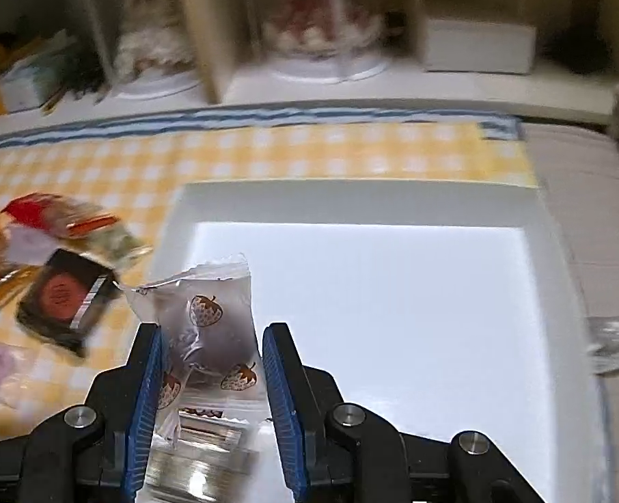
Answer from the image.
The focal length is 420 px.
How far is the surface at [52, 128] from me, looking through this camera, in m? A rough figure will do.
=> 0.50 meters.
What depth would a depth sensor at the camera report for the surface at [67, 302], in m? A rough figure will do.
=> 0.30 meters.
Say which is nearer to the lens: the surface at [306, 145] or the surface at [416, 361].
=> The surface at [416, 361].
